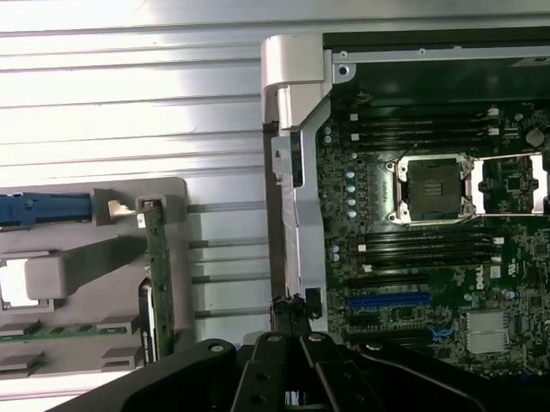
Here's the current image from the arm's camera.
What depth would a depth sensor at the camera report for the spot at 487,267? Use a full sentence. In camera coordinates, the spot at 487,267 has a depth of 36.8 cm.
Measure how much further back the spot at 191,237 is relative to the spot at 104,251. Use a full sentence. Taking the spot at 104,251 as the reference, the spot at 191,237 is farther away by 7.2 cm.
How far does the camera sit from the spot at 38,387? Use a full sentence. By my estimate, the spot at 38,387 is 37.7 cm from the camera.
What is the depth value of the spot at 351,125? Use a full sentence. Looking through the camera, the spot at 351,125 is about 35.0 cm away.
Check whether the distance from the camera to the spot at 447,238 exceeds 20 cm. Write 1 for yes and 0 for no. 1
